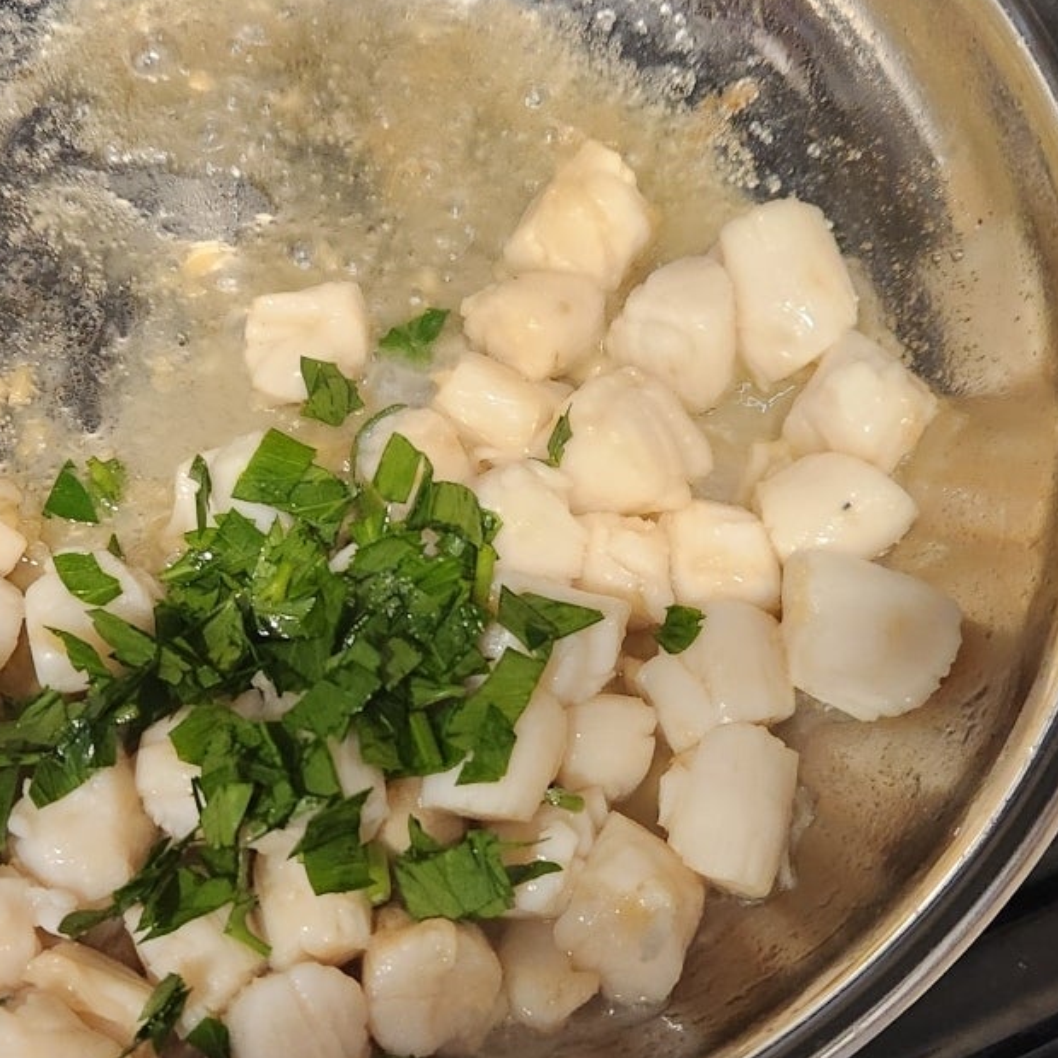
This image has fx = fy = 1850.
Pixel (x=550, y=67) and pixel (x=710, y=843): which one is nearer to the camera? -> pixel (x=710, y=843)
Find the distance between the parsley leaf seen at (x=463, y=876) and the camera. In cm, please. Round it. Don't use digits. -> twenty-six centimetres
Find the distance between pixel (x=550, y=67) and the parsley leaf seen at (x=463, y=876). In cm, please. Round it. Don't use digits. -> fourteen centimetres
Give me the direct distance from pixel (x=917, y=690) to pixel (x=313, y=350). In cm, please. Round it. Don't use digits. -> ten centimetres
